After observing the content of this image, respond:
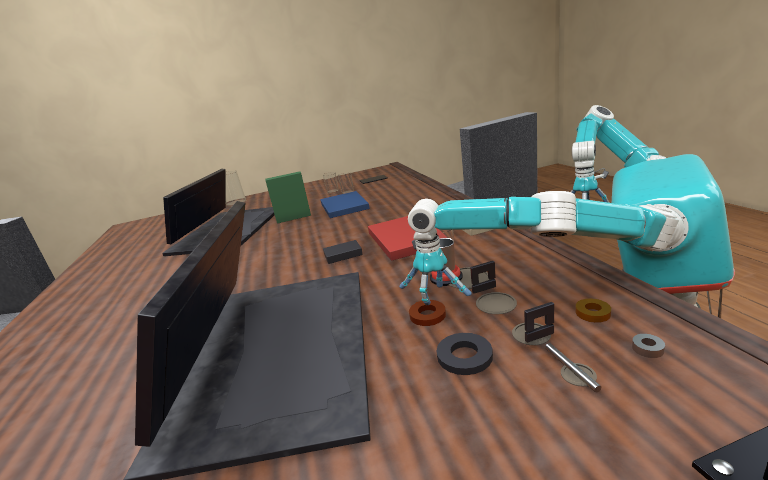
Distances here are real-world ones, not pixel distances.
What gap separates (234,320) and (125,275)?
80.9 centimetres

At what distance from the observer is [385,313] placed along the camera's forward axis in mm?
1106

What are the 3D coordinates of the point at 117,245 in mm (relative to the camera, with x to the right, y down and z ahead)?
(-1351, 28, 2055)

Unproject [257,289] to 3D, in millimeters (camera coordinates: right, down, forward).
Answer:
(-424, 166, 1358)

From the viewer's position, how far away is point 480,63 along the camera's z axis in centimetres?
427.6

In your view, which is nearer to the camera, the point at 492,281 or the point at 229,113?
the point at 492,281

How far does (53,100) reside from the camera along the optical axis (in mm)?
3330

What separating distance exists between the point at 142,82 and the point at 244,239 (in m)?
2.584

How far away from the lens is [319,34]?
12.275 feet

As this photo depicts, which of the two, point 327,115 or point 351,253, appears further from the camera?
point 327,115

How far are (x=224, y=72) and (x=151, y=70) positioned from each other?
0.584 metres

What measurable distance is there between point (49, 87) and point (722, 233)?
440.6 centimetres

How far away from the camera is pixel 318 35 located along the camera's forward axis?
374.2cm

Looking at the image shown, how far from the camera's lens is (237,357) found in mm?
994

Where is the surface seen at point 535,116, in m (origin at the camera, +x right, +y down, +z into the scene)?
(0.898, -0.732, 2.403)

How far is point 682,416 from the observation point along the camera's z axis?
0.681 m

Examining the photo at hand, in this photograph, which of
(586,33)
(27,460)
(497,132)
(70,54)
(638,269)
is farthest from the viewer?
(586,33)

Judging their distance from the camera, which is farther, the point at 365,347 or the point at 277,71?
the point at 277,71

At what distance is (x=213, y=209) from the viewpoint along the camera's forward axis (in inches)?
82.23

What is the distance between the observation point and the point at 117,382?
3.297 feet

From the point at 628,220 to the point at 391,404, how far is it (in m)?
0.671

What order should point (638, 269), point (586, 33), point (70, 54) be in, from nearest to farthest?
point (638, 269) → point (70, 54) → point (586, 33)

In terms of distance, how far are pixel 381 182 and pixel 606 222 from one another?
1.613 m
